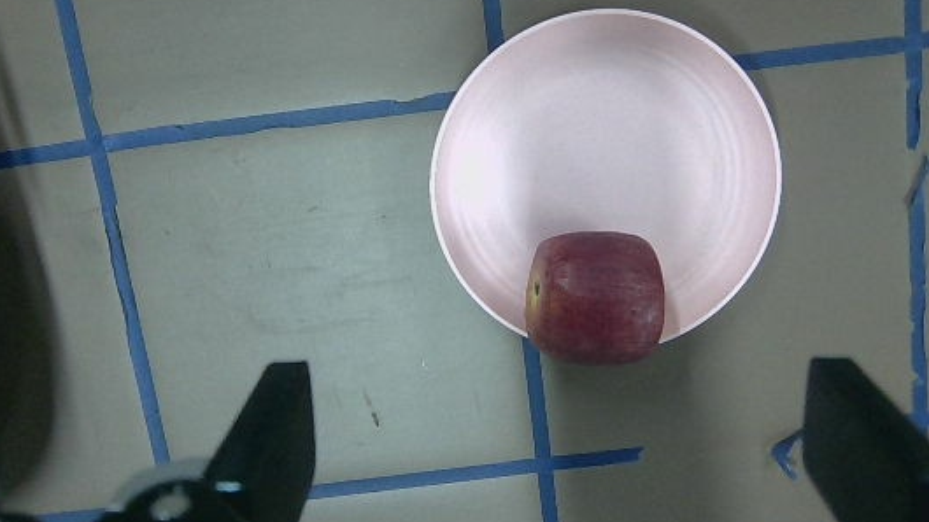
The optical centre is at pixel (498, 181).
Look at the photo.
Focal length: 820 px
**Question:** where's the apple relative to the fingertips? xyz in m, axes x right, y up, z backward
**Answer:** [0.038, -0.014, -0.258]

